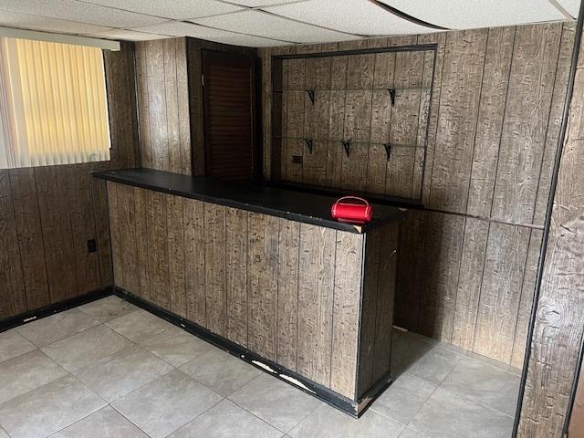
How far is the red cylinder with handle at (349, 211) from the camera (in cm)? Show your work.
Edges: (331, 206), (372, 212)
True size ≈ 20.9 cm
Size in the image = √((372 - 331)² + (212 - 206)²) = 41 px
Focal length ≈ 450 px
Depth = focal length × true size / size in the image = 450 × 20.9 / 41 = 229.4 cm
